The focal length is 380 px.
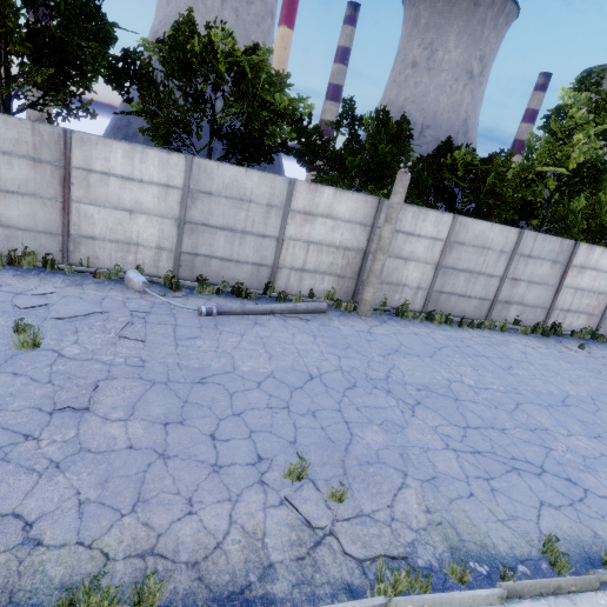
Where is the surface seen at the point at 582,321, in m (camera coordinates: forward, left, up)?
(16.23, -11.95, -0.75)

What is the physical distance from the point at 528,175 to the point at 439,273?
7309 mm

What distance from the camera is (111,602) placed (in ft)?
11.6

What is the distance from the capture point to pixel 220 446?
5.74 m

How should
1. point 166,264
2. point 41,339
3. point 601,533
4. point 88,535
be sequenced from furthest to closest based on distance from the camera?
1. point 166,264
2. point 41,339
3. point 601,533
4. point 88,535

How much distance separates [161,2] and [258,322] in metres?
79.5

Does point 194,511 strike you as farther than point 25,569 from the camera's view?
Yes

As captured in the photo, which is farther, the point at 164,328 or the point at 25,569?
the point at 164,328

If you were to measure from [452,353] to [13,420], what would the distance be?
1027cm

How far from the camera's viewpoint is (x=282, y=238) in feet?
38.9

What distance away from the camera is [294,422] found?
21.7 feet

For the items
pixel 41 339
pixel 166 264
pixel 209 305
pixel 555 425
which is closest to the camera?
pixel 41 339

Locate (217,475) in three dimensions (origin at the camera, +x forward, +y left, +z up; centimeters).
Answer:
(523, 118, -234)

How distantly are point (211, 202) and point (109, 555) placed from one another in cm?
901

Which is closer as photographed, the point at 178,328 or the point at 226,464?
the point at 226,464

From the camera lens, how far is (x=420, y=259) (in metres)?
13.3

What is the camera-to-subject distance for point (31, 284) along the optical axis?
9.18m

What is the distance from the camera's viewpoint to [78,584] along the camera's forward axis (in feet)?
12.1

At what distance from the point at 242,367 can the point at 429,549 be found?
4.50 m

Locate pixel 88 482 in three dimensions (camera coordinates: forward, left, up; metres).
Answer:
(4.69, 2.63, -2.19)

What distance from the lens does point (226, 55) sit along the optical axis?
1377 cm

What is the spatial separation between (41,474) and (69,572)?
4.50ft

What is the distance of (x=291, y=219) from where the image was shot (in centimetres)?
1174
